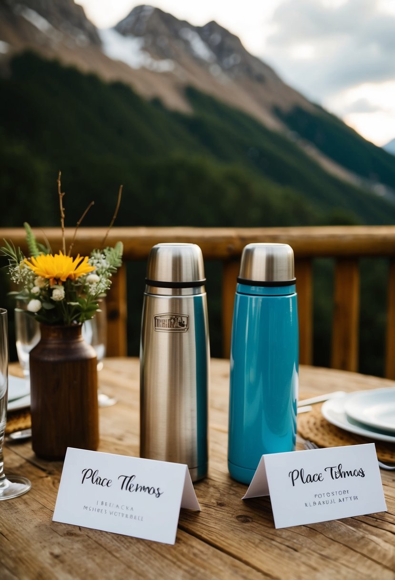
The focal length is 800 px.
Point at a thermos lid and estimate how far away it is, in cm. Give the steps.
Location: (175, 265)
Endpoints: (147, 266), (203, 265)
Size in the image = √((203 - 147)² + (266 - 265)²) = 56 px
Actual size ≈ 6.0 cm
Distance = focal length × actual size / size in the image = 800 × 6.0 / 56 = 85.7 cm
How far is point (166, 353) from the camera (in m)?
0.854
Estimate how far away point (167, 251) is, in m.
0.843
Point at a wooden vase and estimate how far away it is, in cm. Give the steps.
Location: (63, 392)
Endpoints: (63, 326), (63, 458)
Size in the image = 458 - 326 = 132 px
Actual size ≈ 15.2 cm
Distance = focal length × actual size / size in the image = 800 × 15.2 / 132 = 92.1 cm
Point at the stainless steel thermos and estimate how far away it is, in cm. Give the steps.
Location: (262, 358)
Endpoints: (248, 482), (269, 243)
Size in the image = √((269 - 248)² + (482 - 243)²) = 240 px
Actual size ≈ 25.4 cm
Distance = focal length × actual size / size in the image = 800 × 25.4 / 240 = 84.7 cm
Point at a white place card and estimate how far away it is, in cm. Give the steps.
Location: (123, 494)
Endpoints: (59, 485), (198, 505)
Size in the image = √((198 - 59)² + (505 - 485)²) = 140 px
Actual size ≈ 14.0 cm
Distance = focal length × actual size / size in the image = 800 × 14.0 / 140 = 80.0 cm
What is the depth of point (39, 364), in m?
0.916
